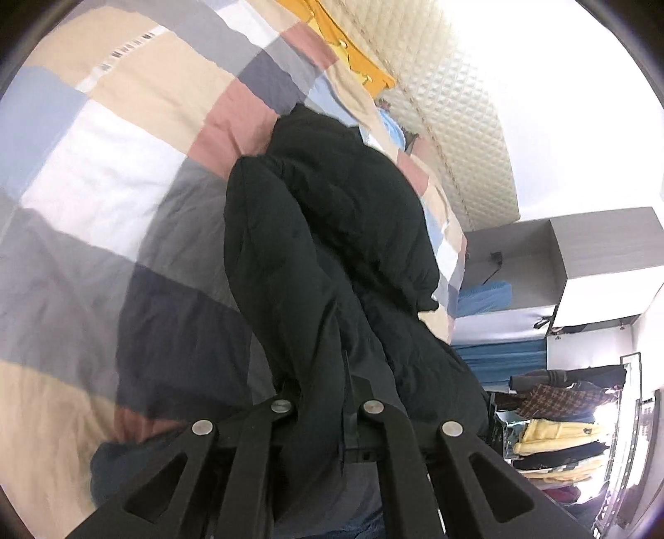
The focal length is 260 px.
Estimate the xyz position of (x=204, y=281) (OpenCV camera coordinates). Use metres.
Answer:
(-0.150, -0.010, 0.285)

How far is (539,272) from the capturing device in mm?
1365

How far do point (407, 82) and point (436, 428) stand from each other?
1212 millimetres

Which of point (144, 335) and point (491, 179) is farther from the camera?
point (491, 179)

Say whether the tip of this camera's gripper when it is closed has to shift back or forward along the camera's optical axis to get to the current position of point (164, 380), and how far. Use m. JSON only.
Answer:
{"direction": "forward", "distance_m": 0.093}

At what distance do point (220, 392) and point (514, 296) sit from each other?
1858 mm

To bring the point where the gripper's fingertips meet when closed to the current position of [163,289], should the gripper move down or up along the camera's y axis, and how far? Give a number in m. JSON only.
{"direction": "up", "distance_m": 0.035}

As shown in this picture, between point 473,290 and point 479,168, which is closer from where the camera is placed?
point 479,168

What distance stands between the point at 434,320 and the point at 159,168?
3.422ft

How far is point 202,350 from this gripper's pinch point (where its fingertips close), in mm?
194

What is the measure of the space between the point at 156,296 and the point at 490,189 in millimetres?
1520

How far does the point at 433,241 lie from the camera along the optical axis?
1065mm

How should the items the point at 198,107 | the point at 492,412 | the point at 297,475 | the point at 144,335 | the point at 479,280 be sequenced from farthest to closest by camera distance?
the point at 479,280
the point at 492,412
the point at 198,107
the point at 144,335
the point at 297,475

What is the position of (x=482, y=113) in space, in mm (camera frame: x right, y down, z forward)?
(708, -808, 795)

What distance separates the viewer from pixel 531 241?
1.36 meters

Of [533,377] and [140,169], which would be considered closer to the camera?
[140,169]

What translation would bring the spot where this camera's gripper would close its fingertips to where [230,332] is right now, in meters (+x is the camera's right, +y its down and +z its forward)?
(-0.116, 0.017, 0.157)

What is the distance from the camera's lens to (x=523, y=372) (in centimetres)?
171.2

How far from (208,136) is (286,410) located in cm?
38.2

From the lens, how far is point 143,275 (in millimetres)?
226

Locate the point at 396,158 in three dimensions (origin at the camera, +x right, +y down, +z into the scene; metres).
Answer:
(0.262, -0.502, 0.861)

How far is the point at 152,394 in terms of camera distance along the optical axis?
0.21m

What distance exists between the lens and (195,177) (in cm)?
28.4

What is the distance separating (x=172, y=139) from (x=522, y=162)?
5.161 ft

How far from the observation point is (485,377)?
1.92 meters

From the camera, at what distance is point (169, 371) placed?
22.9 centimetres

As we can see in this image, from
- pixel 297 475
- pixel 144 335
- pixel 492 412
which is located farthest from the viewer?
pixel 492 412
